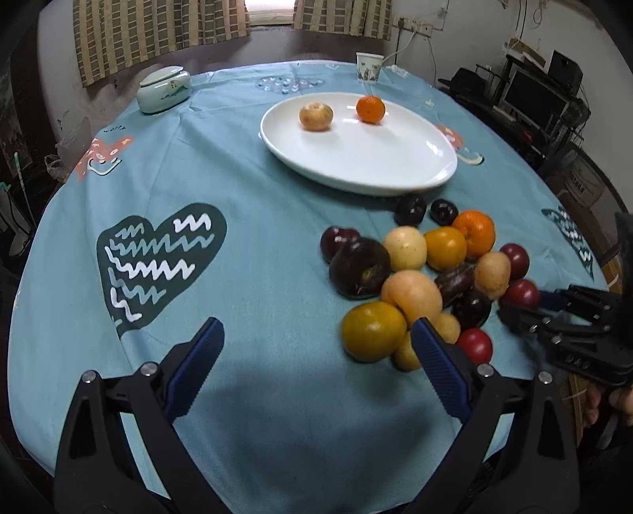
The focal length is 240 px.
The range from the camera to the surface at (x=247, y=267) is 0.18 meters.
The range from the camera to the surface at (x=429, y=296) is 0.14 meters.
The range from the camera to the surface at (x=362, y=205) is 0.23 meters.
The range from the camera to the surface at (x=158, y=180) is 0.24 meters.
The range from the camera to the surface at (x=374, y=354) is 0.13 meters.
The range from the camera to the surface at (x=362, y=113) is 0.32 meters.
